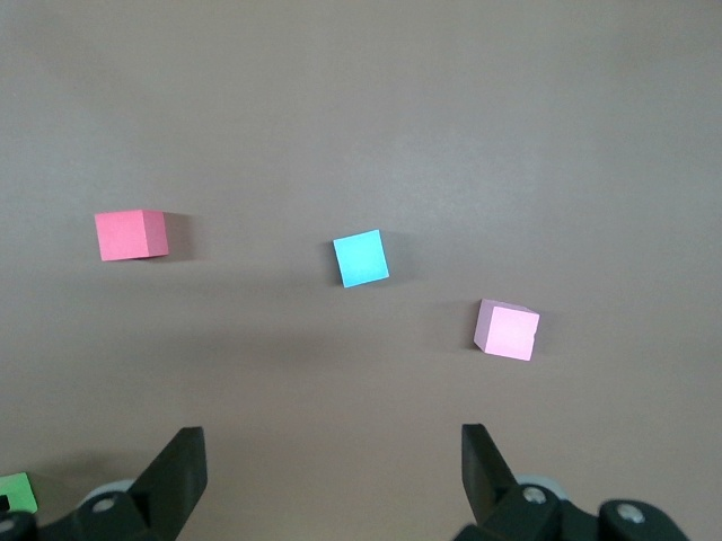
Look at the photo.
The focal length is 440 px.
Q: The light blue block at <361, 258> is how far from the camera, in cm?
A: Approx. 53.9 centimetres
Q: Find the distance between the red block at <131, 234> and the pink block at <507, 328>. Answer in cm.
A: Approx. 47.9 centimetres
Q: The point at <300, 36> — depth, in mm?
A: Approx. 569 millimetres
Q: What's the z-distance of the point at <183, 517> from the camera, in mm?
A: Approx. 128 millimetres
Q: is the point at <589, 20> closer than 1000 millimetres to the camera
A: Yes
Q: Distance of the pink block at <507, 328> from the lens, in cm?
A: Approx. 54.9 centimetres
